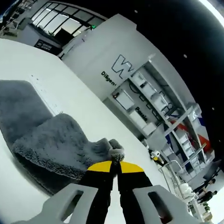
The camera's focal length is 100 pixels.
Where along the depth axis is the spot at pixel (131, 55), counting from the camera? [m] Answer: 2.259
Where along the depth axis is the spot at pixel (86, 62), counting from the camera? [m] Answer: 2.304
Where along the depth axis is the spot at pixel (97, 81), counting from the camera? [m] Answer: 2.475
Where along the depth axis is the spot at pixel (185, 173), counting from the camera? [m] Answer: 2.201
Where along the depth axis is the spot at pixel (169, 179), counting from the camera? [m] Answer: 0.672
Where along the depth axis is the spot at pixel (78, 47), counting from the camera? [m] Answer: 2.137
